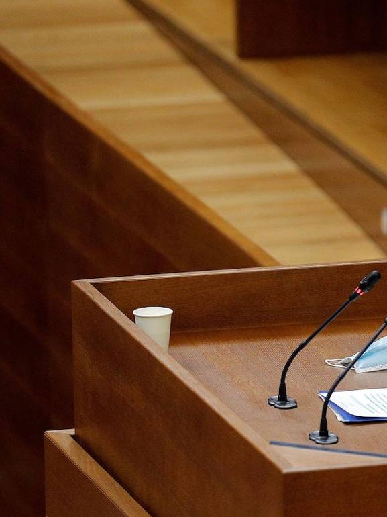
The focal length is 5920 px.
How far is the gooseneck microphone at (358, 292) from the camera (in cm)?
971.3
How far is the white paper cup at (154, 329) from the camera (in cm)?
991.3
